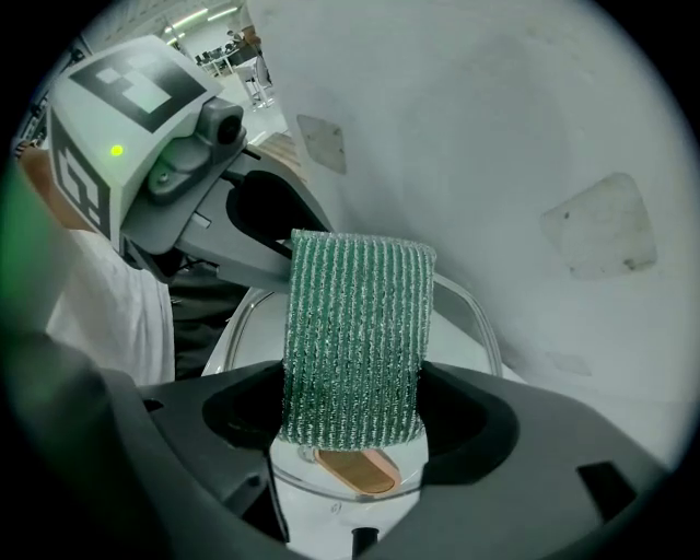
I'm checking: point (412, 325) further than 50 mm from the camera?
Options: Yes | No
Answer: Yes
I'm checking: point (411, 324) further than 200 mm from the camera?
Options: Yes | No
Answer: No
I'm checking: point (324, 368) further than 100 mm from the camera?
Options: No | Yes
Answer: No
I'm checking: point (394, 419) further than 40 mm from the camera?
Options: Yes | No
Answer: Yes
